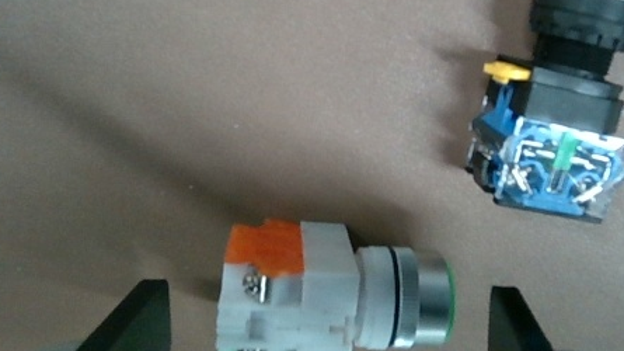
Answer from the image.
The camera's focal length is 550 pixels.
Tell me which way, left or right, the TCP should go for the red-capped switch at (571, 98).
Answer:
right
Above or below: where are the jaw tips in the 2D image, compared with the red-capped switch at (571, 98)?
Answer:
below
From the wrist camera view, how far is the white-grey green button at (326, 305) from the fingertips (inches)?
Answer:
~1.3 inches
